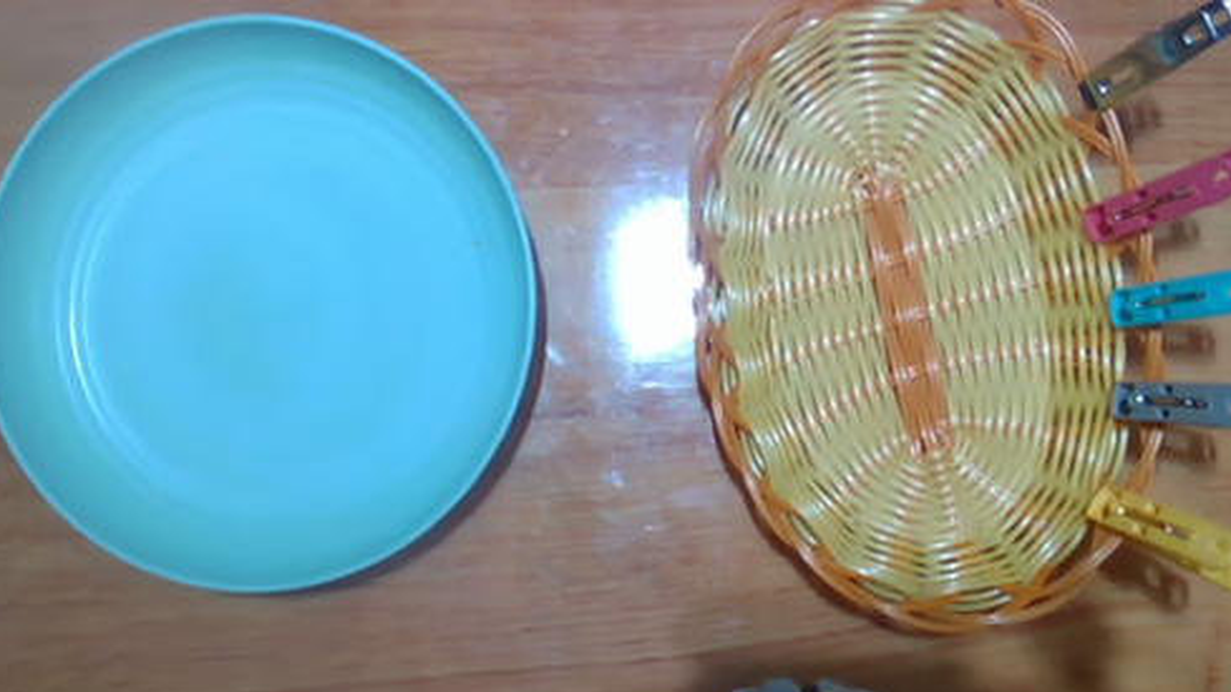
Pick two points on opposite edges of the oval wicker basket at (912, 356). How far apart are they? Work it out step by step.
Actual span ≈ 13.7 cm
Edges: (701, 324), (1106, 307)
Span in the image = √((1106 − 701)² + (324 − 307)²) = 405 px
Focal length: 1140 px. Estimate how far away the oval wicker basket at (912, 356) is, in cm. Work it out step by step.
Depth = focal length × actual span / span in the image = 1140 × 13.7 / 405 = 38.6 cm
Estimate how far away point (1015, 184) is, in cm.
39.7
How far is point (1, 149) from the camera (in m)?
0.43
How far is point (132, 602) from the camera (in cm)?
43.1
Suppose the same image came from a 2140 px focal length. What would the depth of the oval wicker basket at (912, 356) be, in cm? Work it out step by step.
Depth = focal length × actual span / span in the image = 2140 × 13.7 / 405 = 72.4 cm
